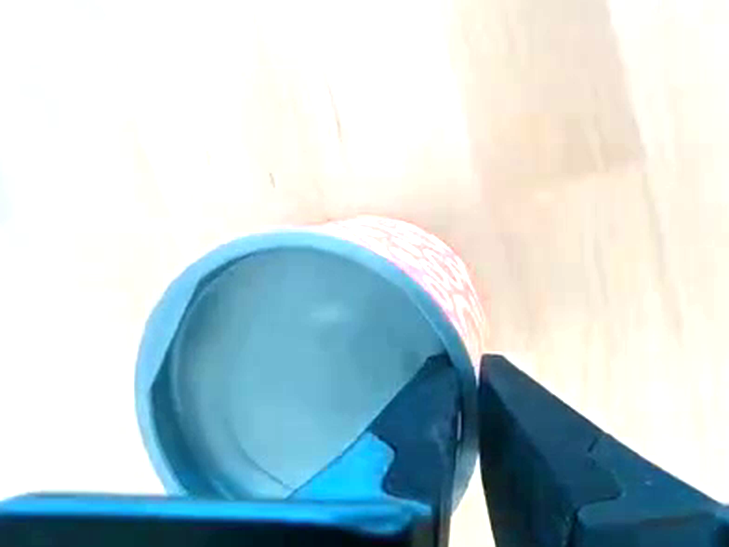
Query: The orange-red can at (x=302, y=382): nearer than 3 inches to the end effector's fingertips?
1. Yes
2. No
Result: 1. Yes
